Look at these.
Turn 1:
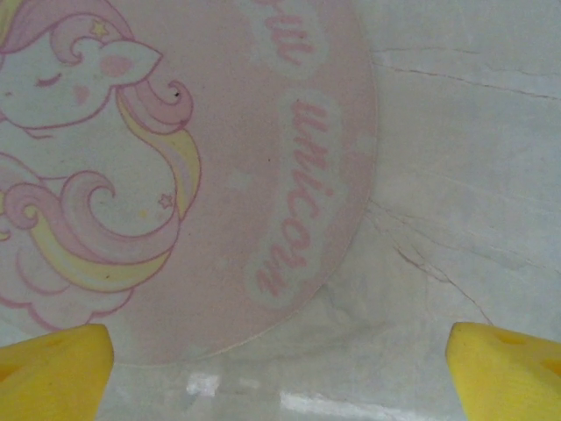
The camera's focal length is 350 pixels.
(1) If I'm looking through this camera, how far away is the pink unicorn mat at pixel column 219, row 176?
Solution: 12.2 cm
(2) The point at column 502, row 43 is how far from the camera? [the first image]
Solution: 11.0 cm
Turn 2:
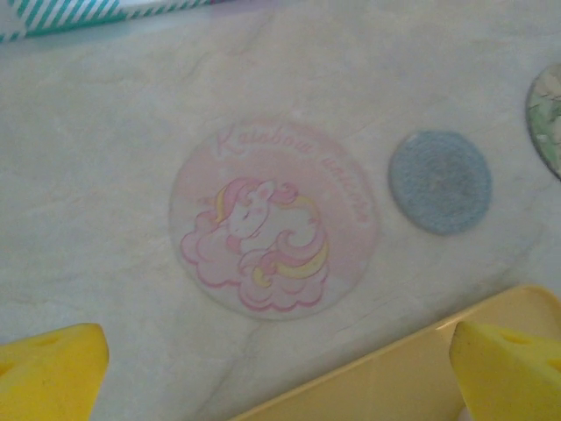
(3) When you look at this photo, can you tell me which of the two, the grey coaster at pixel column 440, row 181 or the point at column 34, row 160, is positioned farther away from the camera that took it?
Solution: The grey coaster at pixel column 440, row 181
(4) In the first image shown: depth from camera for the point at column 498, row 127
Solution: 11.5 cm
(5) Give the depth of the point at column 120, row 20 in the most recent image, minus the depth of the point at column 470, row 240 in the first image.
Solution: 21.2 cm
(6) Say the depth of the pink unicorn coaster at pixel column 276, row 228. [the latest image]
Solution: 29.9 cm
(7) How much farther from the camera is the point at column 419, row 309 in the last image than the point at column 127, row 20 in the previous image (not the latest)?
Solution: 18.7 cm
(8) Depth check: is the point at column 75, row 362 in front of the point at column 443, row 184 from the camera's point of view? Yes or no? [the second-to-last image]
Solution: Yes
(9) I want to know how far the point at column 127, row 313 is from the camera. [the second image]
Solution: 26.5 cm
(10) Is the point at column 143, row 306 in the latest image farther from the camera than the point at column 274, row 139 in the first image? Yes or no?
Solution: Yes
